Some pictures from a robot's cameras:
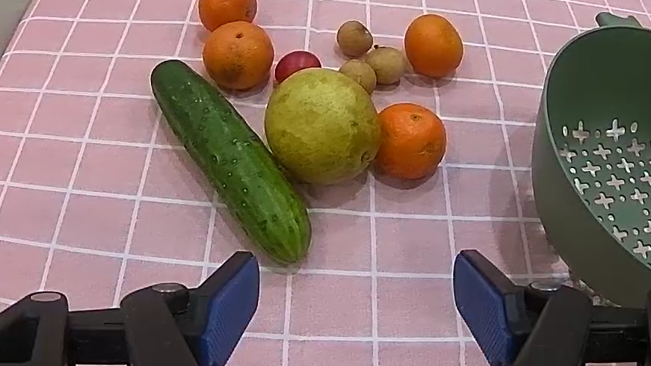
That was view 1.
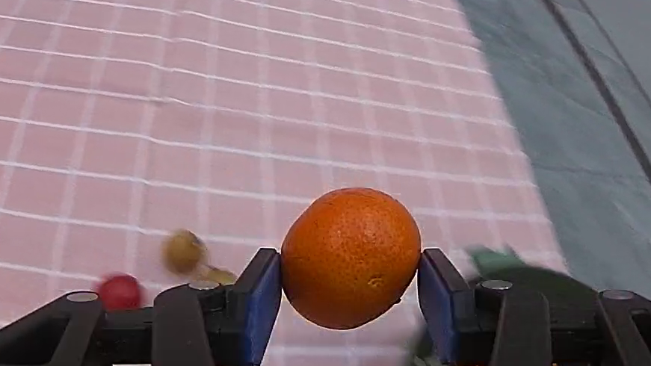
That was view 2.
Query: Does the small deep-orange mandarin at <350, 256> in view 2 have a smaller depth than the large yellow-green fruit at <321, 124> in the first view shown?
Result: yep
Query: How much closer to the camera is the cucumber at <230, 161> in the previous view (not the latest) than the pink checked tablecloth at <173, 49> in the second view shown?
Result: 16.3 cm
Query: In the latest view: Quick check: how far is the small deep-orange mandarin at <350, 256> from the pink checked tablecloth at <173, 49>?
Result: 37.5 cm
